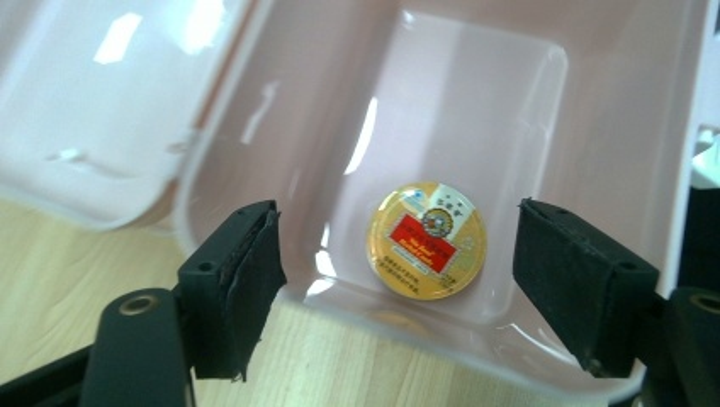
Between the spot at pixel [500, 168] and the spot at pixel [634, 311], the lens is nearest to the spot at pixel [634, 311].
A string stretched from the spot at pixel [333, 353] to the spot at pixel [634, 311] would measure 7.4 inches.
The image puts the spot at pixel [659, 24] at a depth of 6.3 inches.
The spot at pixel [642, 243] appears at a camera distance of 4.9 inches.
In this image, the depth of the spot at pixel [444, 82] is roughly 10.2 inches.
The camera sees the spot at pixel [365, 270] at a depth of 9.3 inches.
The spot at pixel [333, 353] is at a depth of 9.0 inches.
